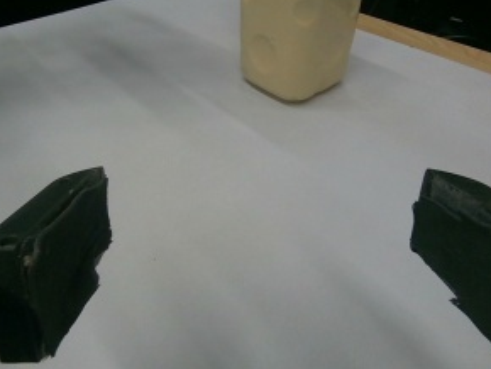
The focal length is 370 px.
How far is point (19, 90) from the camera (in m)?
0.366
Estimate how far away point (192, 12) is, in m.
0.506
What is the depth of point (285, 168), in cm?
27.1
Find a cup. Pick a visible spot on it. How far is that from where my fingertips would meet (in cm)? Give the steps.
Where the fingertips would meet: pixel (251, 188), depth ≈ 11.2 cm
Cup: pixel (300, 29), depth ≈ 27.9 cm
Ahead = object depth - fingertip depth = 27.9 - 11.2 = 16.7 cm
Right of the fingertips ≈ 5.0 cm
Down from the fingertips ≈ -11.1 cm
Total distance = sqrt(ahead^2 + right^2 + down^2) = sqrt(16.7^2 + 5.0^2 + (-11.1)^2) = 20.7 cm
